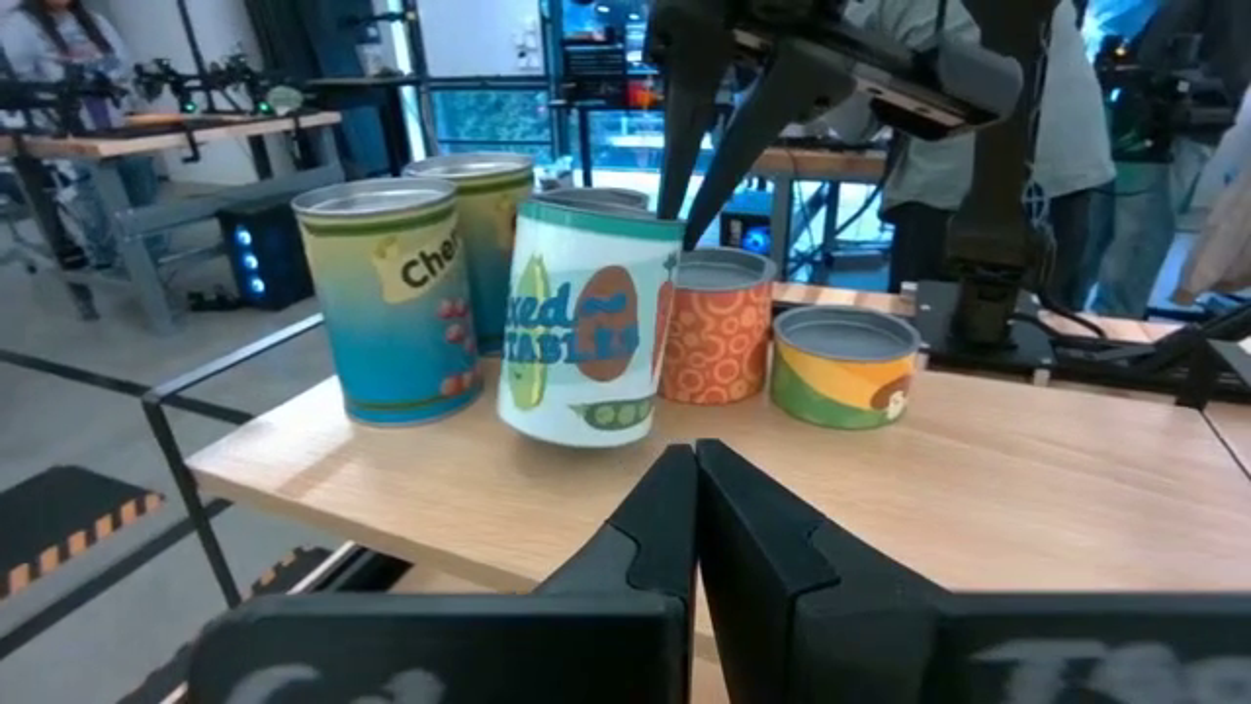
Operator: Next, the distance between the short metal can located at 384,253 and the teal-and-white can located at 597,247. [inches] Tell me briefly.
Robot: About 3.8 inches, straight-line.
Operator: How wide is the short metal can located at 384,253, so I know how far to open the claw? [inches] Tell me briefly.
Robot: Maybe 2.4 inches.
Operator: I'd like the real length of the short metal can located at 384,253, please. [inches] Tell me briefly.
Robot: I make the short metal can located at 384,253 about 4.3 inches.
